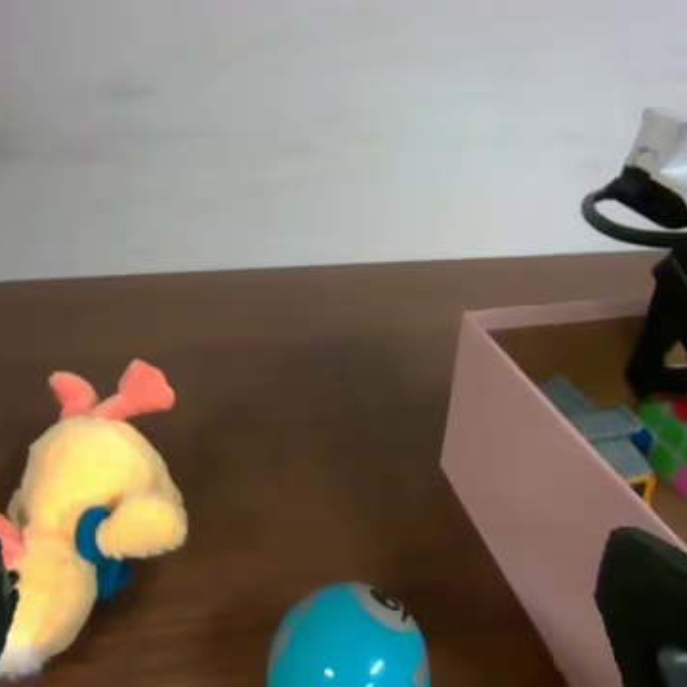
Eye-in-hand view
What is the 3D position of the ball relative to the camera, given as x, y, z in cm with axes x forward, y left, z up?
20.7, -1.2, -9.9
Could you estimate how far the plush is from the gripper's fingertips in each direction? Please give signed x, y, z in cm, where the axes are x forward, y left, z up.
16.9, 9.4, -4.0
